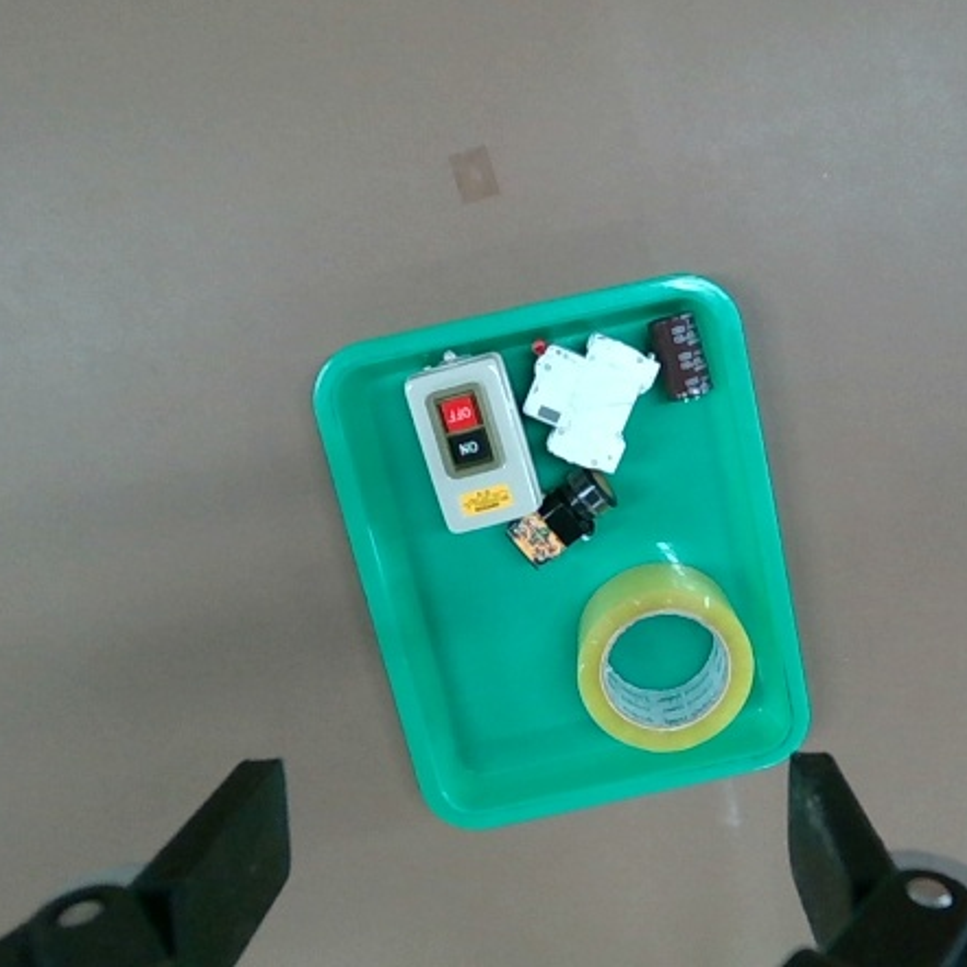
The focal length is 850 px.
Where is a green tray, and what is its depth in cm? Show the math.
Pixel: (473, 626)
Opposite edges: (515, 308), (622, 798)
Span in pixels = sqrt((622 - 515)**2 + (798 - 308)**2) = 502 px
Physical span ~ 33.2 cm
Depth = focal length * physical span / span in pixels = 850 * 33.2 / 502 = 56.2 cm
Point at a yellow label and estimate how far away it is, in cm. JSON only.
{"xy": [493, 497], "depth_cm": 50.2}
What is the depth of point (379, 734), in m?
0.582
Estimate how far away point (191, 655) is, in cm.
56.5
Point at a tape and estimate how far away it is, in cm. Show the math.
Pixel: (679, 716)
Opposite edges: (666, 563), (666, 751)
Span in pixels = 751 - 563 = 188 px
Physical span ~ 11.9 cm
Depth = focal length * physical span / span in pixels = 850 * 11.9 / 188 = 53.8 cm
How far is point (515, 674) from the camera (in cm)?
57.7
